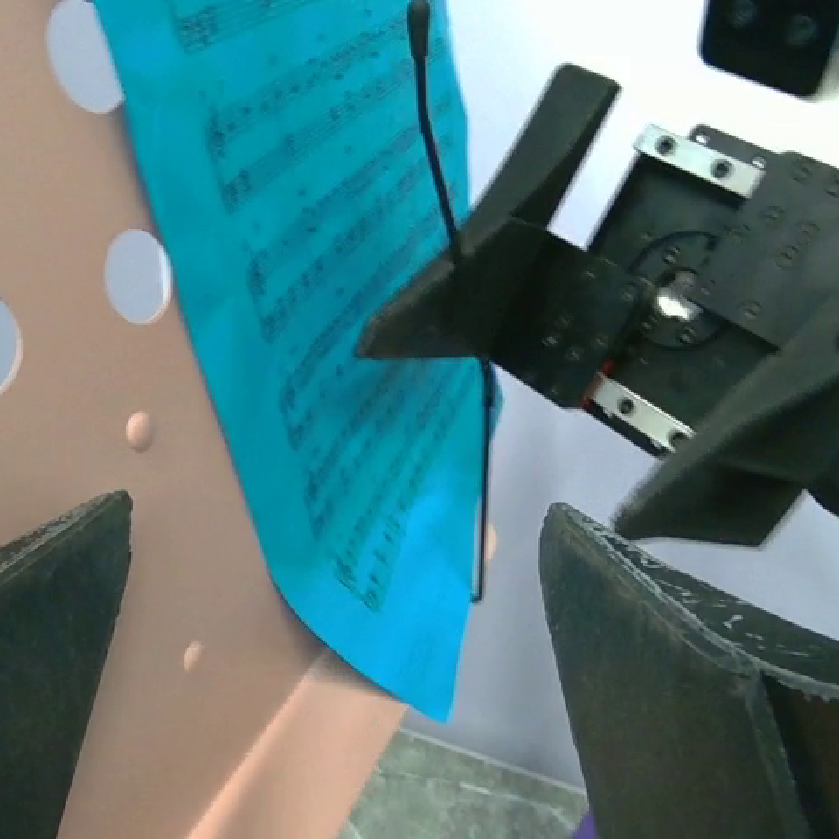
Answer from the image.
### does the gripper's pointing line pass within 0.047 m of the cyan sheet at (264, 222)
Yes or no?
Yes.

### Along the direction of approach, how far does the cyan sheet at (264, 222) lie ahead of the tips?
Around 3.2 in.

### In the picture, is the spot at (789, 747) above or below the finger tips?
Below.

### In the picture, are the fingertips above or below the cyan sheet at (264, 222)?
Below.

